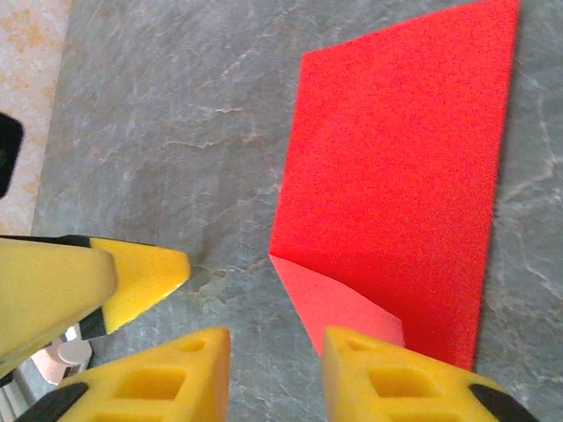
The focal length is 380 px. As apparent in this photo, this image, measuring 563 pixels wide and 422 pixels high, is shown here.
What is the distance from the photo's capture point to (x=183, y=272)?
0.217 m

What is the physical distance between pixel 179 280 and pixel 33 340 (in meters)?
0.112

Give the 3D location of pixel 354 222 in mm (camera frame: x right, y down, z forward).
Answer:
(31, 5, 159)

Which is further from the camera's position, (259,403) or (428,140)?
(259,403)

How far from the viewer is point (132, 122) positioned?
31.5cm

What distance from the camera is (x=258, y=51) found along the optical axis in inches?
8.46

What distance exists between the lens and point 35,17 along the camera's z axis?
49.6cm

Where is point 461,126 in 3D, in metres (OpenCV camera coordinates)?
(0.064, -0.030, 0.134)

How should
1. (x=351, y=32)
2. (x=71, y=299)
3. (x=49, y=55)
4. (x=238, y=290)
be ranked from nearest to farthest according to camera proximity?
(x=71, y=299)
(x=351, y=32)
(x=238, y=290)
(x=49, y=55)

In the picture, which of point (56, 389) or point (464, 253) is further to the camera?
point (464, 253)

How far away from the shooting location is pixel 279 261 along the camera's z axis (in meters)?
0.186

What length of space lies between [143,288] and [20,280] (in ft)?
0.373

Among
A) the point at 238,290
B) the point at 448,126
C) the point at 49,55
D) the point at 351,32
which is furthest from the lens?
the point at 49,55

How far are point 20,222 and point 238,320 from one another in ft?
1.491

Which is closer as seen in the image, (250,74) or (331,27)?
(331,27)

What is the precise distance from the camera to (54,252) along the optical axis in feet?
0.370

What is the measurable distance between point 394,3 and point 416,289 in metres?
0.120

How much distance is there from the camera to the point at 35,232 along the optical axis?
0.466 metres

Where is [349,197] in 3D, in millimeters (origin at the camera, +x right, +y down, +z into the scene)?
(29, -6, 162)

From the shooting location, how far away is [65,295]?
0.113 m

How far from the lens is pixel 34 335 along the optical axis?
0.106m

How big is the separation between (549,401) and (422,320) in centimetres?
4.0

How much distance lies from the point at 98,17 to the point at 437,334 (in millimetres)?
451
